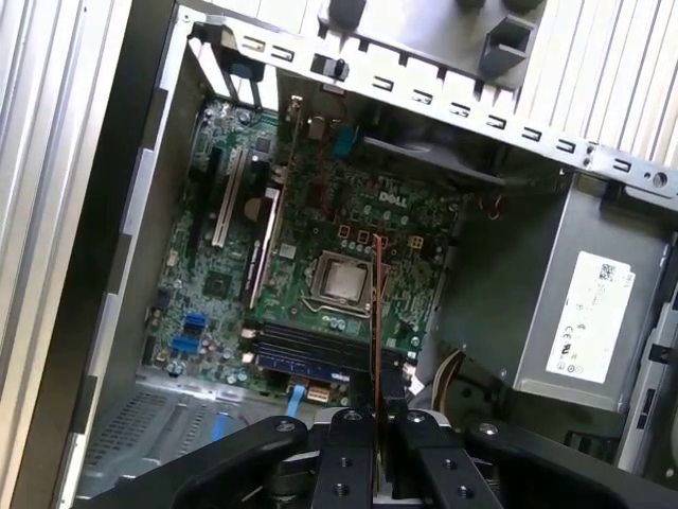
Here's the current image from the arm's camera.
> Need depth of the surface at (629, 489) from the camera. Report lengths in cm.
It's roughly 8.0cm from the lens.
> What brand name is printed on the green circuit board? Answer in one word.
Dell
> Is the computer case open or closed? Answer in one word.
Open
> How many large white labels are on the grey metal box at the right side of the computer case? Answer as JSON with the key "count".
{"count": 1}
> Can you tell how far the motherboard at (318, 227) is from the camera in cm?
The camera is 37.9cm from the motherboard at (318, 227).
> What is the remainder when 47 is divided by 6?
The remainder is 5.
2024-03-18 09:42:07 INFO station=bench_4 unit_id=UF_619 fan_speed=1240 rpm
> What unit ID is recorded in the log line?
The unit ID recorded is UF_619.
